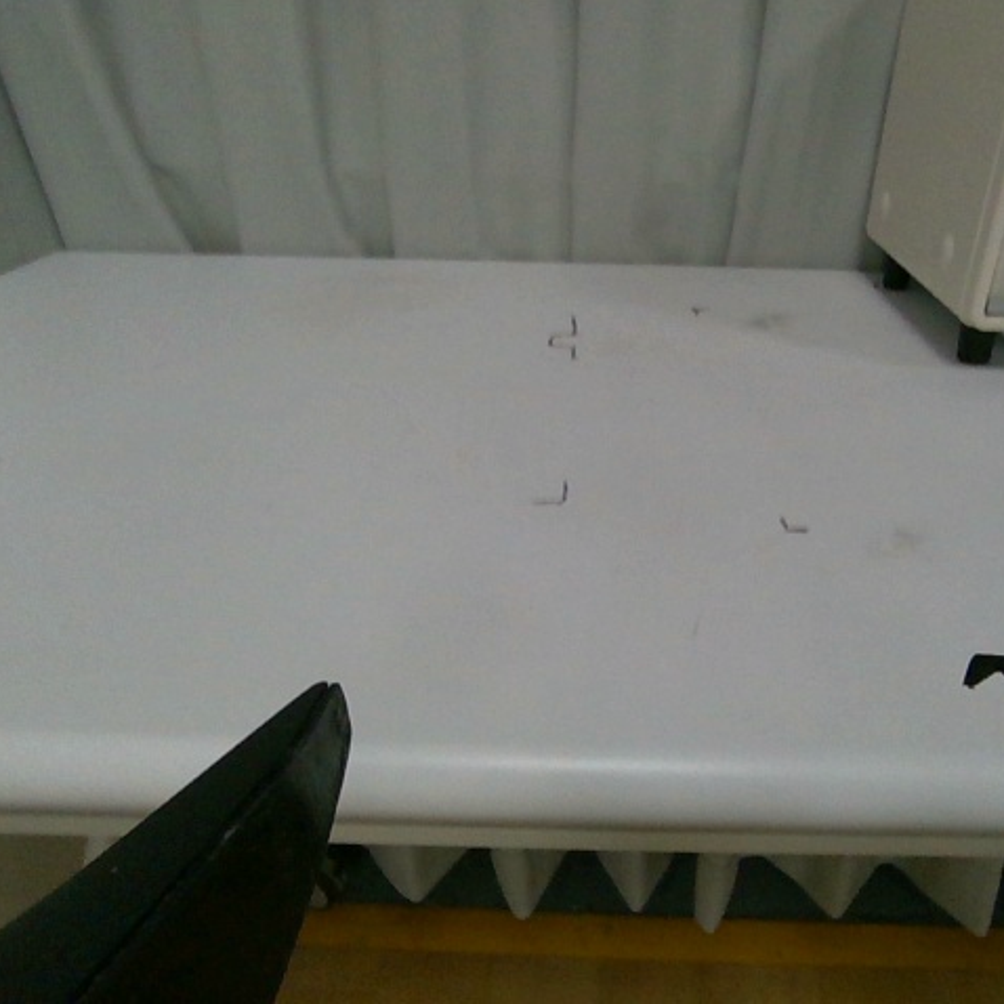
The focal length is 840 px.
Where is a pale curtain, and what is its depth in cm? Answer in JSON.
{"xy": [450, 122], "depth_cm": 61.5}
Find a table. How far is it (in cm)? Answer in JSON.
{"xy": [345, 521], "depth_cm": 37.1}
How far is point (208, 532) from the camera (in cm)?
36.3
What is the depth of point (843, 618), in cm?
32.2
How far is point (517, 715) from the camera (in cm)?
27.6
